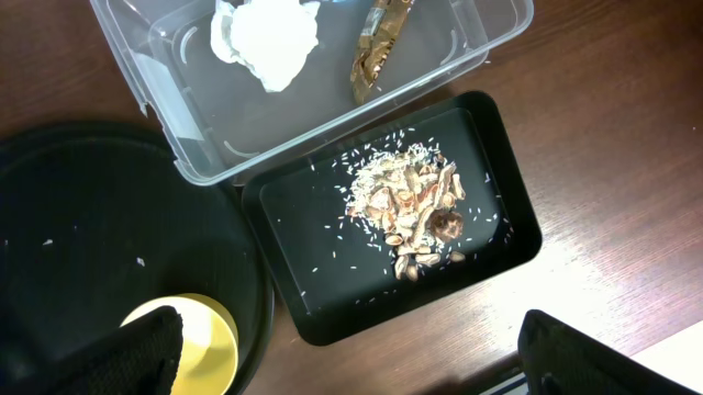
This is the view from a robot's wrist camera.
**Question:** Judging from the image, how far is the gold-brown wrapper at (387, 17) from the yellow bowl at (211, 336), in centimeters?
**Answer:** 38.3 centimetres

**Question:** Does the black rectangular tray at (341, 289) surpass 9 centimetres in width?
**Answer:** yes

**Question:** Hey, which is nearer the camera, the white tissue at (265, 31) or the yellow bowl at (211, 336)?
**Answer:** the white tissue

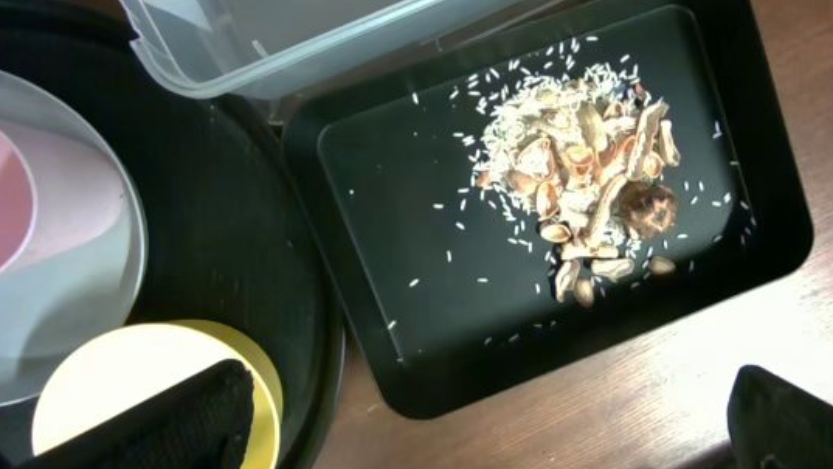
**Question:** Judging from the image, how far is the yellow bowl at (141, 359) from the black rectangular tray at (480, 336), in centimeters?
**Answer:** 18.5 centimetres

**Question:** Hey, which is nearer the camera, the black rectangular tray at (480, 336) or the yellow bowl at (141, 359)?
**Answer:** the yellow bowl

